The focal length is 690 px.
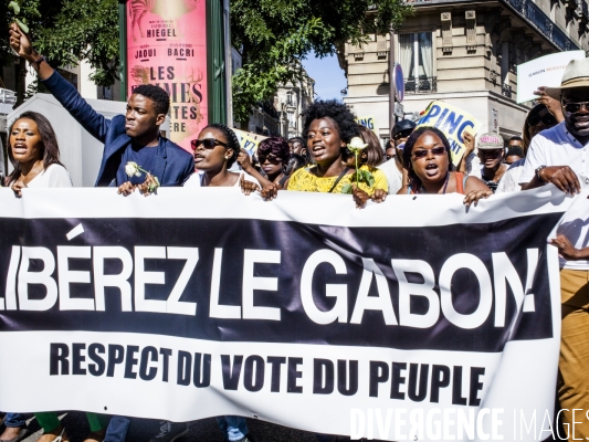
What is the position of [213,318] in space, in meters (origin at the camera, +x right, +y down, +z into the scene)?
(-0.42, 0.51, 3.56)

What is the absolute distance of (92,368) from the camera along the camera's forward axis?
12.1 feet

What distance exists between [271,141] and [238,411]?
310 centimetres

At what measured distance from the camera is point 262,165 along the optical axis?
20.4 ft

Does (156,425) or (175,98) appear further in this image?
(175,98)

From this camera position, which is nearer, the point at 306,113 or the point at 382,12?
the point at 306,113

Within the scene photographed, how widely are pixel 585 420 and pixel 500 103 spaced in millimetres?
22531

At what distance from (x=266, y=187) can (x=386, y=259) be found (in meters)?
0.71

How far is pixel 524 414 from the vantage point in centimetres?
312

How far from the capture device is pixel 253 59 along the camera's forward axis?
14352 mm

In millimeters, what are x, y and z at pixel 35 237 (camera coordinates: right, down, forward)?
(-1438, 89, 3845)

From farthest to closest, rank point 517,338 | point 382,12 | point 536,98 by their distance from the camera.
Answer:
point 382,12
point 536,98
point 517,338

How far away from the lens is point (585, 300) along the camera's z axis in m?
3.37

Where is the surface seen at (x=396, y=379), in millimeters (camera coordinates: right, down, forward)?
(488, 762, 3291)

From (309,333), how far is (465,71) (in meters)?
21.6

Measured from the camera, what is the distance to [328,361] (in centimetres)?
339

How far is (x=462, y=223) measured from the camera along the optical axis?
10.8 feet

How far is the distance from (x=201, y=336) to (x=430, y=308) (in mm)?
1182

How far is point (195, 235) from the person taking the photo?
3.64m

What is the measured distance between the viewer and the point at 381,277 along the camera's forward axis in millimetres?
3386

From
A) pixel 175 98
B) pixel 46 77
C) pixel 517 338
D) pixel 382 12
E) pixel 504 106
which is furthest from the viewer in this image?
pixel 504 106

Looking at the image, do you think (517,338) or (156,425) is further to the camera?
(156,425)

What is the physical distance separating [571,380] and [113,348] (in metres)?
2.37
